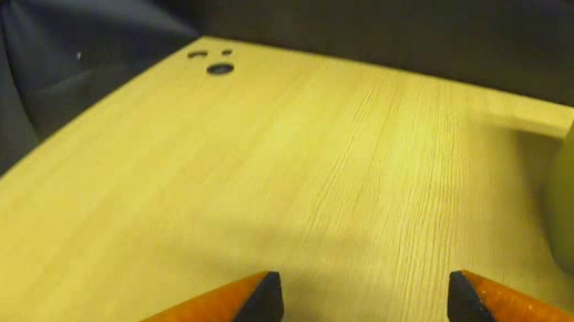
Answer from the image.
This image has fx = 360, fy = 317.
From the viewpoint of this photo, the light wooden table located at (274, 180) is 17 in away.
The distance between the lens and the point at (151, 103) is 23 in.
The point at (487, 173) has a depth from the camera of 17 in.
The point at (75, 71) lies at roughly 28 in from the camera.
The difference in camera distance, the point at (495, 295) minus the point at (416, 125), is -16 in.
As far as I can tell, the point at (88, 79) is 29 in from the camera.
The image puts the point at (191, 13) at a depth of 26 in.
